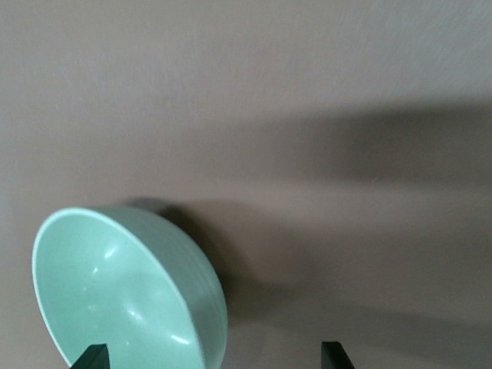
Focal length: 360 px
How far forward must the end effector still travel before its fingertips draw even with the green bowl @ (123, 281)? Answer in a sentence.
Counting only the direction the gripper points, the green bowl @ (123, 281) is ahead of the jaw tips by 3.4 inches.
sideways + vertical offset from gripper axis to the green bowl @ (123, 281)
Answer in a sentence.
In its own frame, the gripper should go toward the green bowl @ (123, 281) by 2.7 inches left and 0.2 inches up.
